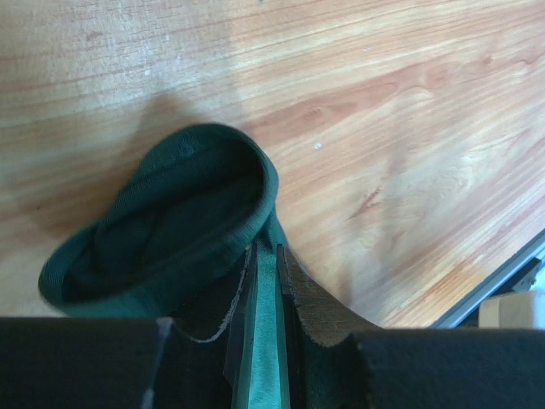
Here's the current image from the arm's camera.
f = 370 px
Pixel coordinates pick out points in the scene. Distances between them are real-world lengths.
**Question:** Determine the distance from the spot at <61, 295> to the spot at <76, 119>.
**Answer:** 5.8cm

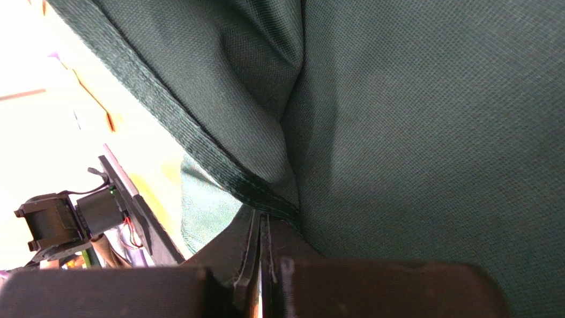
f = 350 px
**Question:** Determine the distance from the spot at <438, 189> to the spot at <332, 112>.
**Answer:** 3.6cm

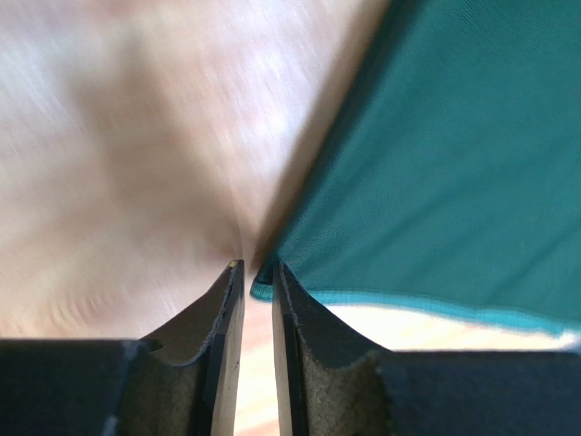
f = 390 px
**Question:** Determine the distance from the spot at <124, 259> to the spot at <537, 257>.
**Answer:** 20.9cm

